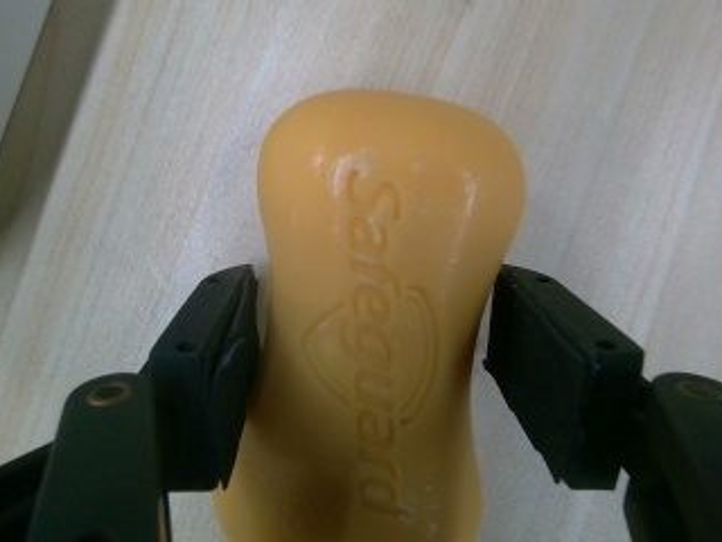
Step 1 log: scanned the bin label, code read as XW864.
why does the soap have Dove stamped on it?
It doesn't, it says Safeguard
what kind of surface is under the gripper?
Light wood-grain surface
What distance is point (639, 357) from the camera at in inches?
2.7 inches
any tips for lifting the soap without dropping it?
Grip it at the narrow waist with firm, even pressure, since it could be slippery.
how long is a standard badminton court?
13.4 m
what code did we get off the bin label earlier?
XW864
